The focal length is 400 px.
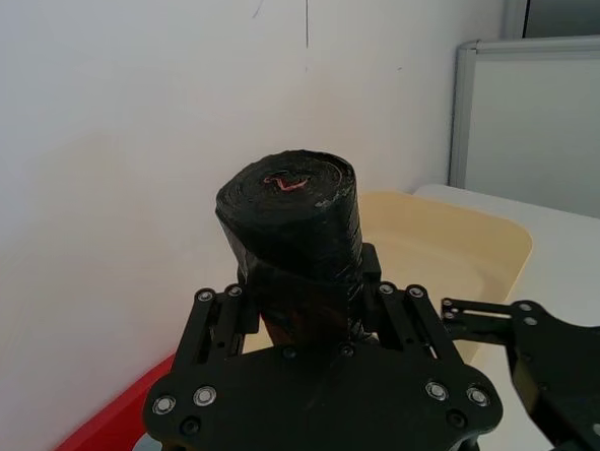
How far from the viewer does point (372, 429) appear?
92mm

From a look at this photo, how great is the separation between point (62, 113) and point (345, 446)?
0.295m

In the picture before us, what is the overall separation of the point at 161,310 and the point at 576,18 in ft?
3.244

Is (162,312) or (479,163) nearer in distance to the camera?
(162,312)

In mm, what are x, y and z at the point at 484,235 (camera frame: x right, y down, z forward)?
(249, 13, 539)

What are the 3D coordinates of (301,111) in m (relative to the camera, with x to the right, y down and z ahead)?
(0.001, -0.134, 0.469)

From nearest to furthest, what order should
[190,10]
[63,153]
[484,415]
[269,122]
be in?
[484,415] → [63,153] → [190,10] → [269,122]

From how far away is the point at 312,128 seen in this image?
493 mm

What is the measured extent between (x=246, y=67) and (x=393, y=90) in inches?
11.79

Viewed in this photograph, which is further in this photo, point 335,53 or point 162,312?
point 335,53

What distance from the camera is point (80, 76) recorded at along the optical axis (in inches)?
11.20

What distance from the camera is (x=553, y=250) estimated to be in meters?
0.554

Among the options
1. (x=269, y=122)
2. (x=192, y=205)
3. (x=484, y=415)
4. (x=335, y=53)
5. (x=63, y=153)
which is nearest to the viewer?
(x=484, y=415)

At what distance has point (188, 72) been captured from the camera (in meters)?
0.346

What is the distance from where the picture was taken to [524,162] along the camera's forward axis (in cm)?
77.8

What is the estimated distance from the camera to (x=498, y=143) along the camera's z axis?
0.791 metres

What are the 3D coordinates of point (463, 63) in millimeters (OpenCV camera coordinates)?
(311, -309, 758)

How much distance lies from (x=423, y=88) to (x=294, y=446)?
2.276 feet

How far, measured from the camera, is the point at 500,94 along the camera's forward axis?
29.45 inches

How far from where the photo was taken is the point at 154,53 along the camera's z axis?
319 millimetres

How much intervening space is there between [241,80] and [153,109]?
98mm

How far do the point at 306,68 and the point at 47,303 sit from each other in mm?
346
